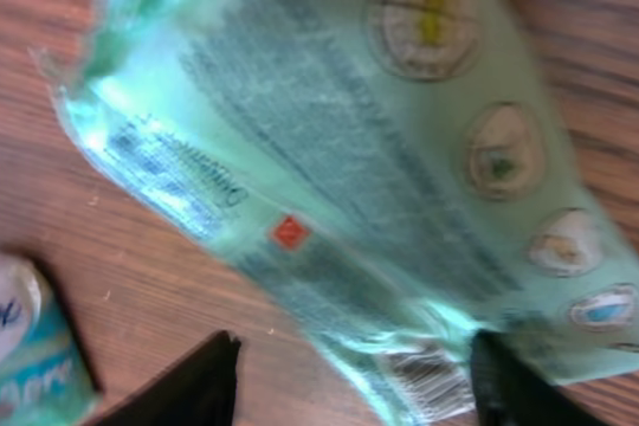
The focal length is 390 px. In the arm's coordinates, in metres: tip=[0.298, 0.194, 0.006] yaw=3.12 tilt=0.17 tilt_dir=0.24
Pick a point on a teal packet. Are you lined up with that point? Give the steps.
Teal packet: pixel (43, 395)
Going straight down, the gripper lands at: (373, 308)
Gap right in the picture ≈ -0.112 m
Gap up in the picture ≈ -0.042 m
Picture right, in the arm's axes = (cos(yaw), sin(yaw)) = (cos(3.12), sin(3.12)) = (-1.000, 0.022)
Picture up, in the arm's axes = (-sin(yaw), cos(yaw)) = (-0.022, -1.000)
Move = gap right × picture right + gap up × picture up = -0.112 × (-1.000, 0.022) + (-0.042) × (-0.022, -1.000) = (0.113, 0.040) m
Target = tip + move = (0.298, 0.194) + (0.113, 0.040) = (0.411, 0.234) m
Length of the move = √(0.113² + 0.040²) = 0.120 m
Lined up (within 0.02 m)? 0.120 ≥ 0.02, so no
